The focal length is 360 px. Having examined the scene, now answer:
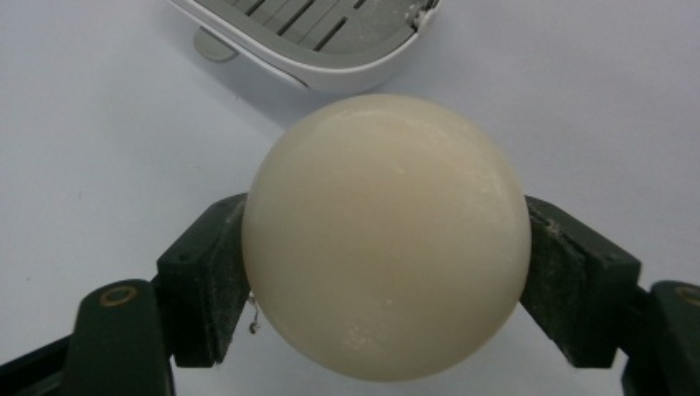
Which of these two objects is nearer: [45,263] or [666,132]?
[666,132]

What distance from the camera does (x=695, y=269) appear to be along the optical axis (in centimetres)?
14.7

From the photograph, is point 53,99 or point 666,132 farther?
point 53,99

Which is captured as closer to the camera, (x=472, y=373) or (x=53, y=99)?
(x=472, y=373)

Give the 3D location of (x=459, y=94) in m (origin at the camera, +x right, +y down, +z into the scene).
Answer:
(0.051, -0.048, 0.167)

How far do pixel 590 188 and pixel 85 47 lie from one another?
0.27 meters

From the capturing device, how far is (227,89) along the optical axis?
0.19 meters

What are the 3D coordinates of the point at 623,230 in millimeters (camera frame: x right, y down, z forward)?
(117, 14, 152)

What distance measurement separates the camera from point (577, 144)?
15.7 centimetres

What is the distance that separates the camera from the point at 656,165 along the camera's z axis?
0.498ft

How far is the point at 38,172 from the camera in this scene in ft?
0.65

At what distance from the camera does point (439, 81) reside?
169mm

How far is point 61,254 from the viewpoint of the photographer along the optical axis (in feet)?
0.63

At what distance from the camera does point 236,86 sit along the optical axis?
7.27 inches

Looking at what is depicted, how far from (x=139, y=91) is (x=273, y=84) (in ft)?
0.25

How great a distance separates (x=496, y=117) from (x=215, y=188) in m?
0.14

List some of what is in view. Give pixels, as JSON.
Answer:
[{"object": "round cream soap", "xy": [385, 236]}, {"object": "soap dish", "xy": [319, 38]}]

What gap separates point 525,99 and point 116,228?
21.4cm
